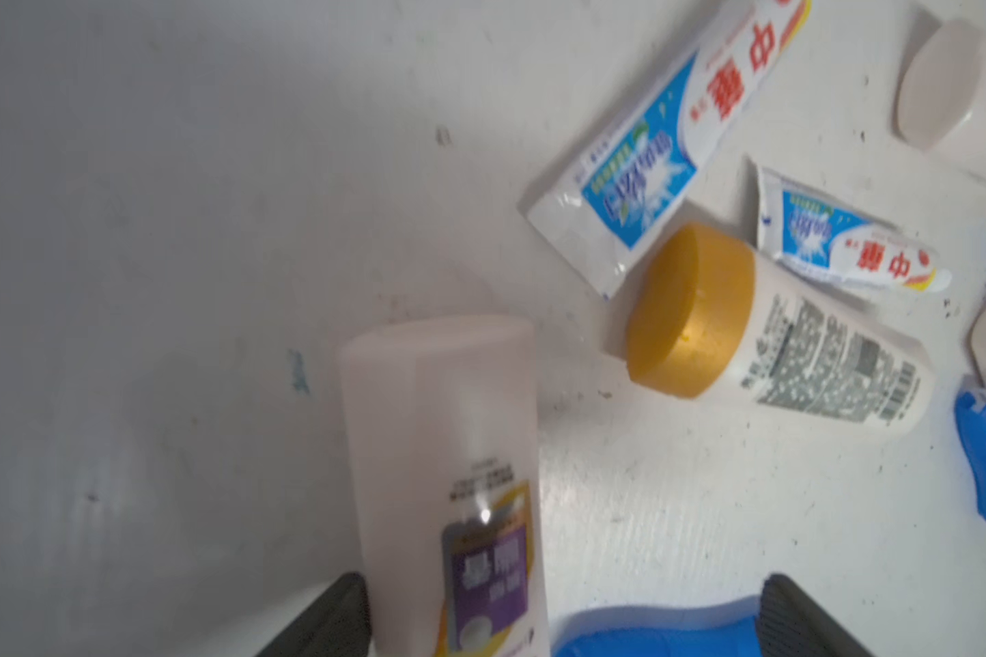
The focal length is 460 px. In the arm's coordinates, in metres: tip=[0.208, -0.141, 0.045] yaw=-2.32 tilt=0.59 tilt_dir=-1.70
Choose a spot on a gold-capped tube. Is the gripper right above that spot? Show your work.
Gold-capped tube: pixel (770, 341)
Going straight down, the gripper lands at: (540, 584)
Offset right in the picture ≈ 0.073 m
Offset up in the picture ≈ 0.042 m
Picture right, in the arm's axes = (cos(yaw), sin(yaw)) = (cos(-2.32), sin(-2.32)) = (-0.681, -0.732)
Picture up, in the arm's axes = (-sin(yaw), cos(yaw)) = (0.732, -0.681)
Move = offset right * picture right + offset up * picture up = 0.073 * (-0.681, -0.732) + 0.042 * (0.732, -0.681) = (-0.019, -0.082) m
New position = tip + move = (0.208, -0.141) + (-0.019, -0.082) = (0.189, -0.223) m
Distance to move = sqrt((-0.019)^2 + (-0.082)^2) = 0.084 m
Lined up (within 0.02 m)? 0.084 >= 0.02, so no
